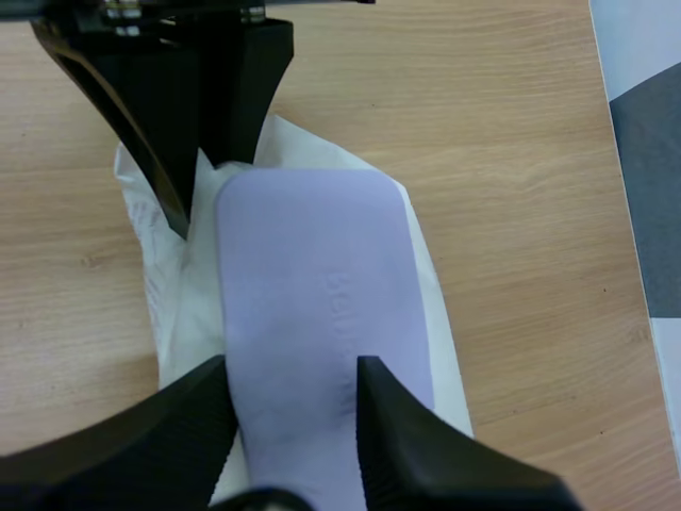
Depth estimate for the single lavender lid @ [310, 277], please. Looks like 13cm.
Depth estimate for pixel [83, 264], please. Looks like 18cm.
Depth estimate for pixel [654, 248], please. Looks like 27cm.
